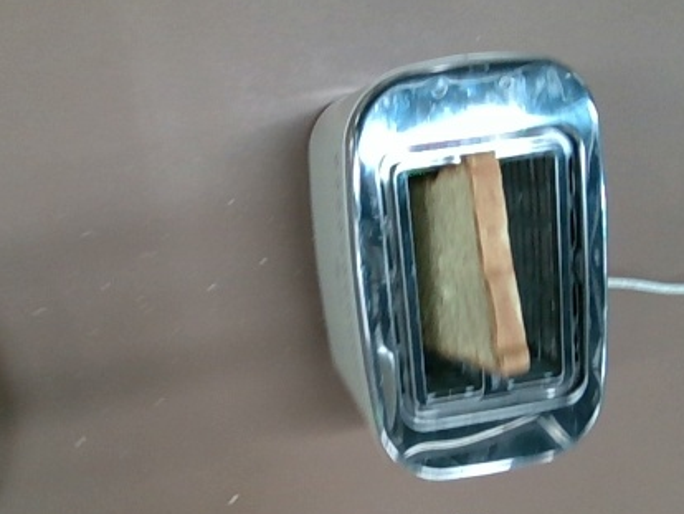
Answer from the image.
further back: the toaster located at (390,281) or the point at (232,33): the point at (232,33)
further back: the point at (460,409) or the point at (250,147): the point at (250,147)
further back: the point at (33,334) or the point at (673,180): the point at (673,180)
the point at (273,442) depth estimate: 56 centimeters
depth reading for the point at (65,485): 53 centimeters
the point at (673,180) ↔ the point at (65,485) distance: 60 centimeters
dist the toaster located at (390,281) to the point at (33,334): 32 centimeters
